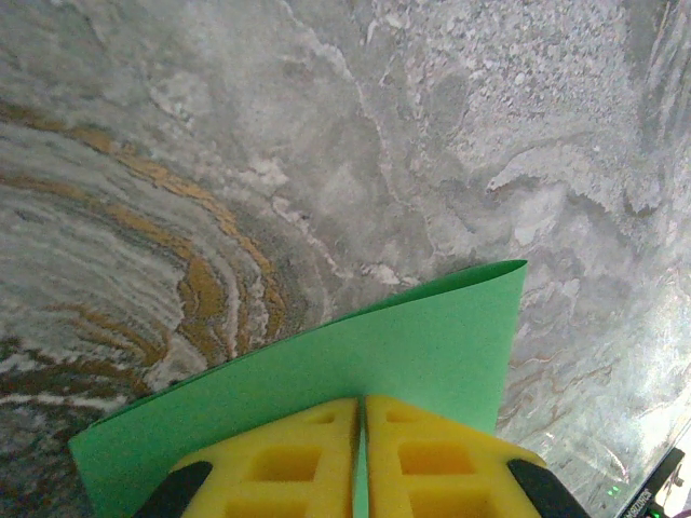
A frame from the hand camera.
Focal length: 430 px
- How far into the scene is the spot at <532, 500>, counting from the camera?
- 53 millimeters
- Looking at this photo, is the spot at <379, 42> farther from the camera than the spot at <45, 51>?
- yes
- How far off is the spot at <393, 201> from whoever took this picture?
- 81 millimeters
